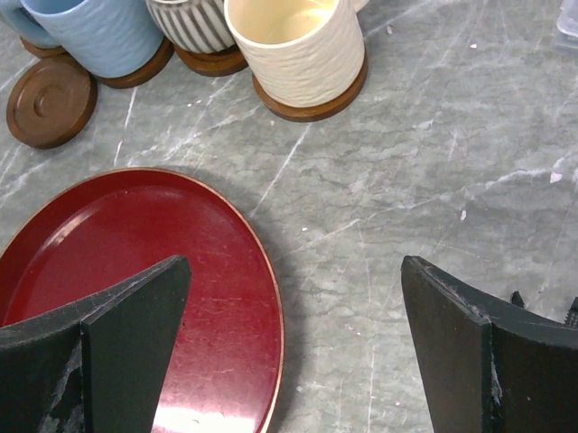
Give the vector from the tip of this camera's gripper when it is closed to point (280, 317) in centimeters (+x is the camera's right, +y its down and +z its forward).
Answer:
(-0.8, 5.7, 14.5)

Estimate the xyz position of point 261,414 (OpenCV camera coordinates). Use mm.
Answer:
(-21, 155, 307)

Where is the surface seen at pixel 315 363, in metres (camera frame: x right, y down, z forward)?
(0.021, 0.116, 0.307)

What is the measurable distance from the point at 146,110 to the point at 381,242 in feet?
0.91

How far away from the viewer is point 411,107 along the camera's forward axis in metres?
0.34

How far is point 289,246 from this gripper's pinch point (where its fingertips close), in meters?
0.19

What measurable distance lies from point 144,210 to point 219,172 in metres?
0.08

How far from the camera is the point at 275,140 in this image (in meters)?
0.36

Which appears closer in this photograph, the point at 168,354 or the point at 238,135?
the point at 168,354

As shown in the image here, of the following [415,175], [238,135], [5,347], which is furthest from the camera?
[238,135]

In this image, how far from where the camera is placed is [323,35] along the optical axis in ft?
0.90

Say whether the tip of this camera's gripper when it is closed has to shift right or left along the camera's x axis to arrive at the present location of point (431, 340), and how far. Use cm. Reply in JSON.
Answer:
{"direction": "right", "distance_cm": 4.0}

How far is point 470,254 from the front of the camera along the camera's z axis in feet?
0.97

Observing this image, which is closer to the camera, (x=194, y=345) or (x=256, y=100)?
(x=194, y=345)

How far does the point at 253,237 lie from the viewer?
323mm

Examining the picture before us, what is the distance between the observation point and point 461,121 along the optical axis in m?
0.32

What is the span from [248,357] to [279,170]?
162 mm

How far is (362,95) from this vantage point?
13.82 inches

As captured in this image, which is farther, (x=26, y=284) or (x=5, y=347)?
(x=26, y=284)

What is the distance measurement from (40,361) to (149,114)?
0.38m

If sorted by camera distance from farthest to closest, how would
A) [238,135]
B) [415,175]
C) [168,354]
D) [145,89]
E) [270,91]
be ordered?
[145,89] → [238,135] → [270,91] → [415,175] → [168,354]

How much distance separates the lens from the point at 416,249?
12.06 inches

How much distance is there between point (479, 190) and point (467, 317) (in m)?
0.25

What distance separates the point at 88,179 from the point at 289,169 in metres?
0.19

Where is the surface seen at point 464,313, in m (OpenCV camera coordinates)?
(0.040, 0.022, 0.088)

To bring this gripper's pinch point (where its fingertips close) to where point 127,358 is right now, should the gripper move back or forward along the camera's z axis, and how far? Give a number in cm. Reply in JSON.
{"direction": "back", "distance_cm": 4.6}

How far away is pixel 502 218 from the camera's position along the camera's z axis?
0.965ft
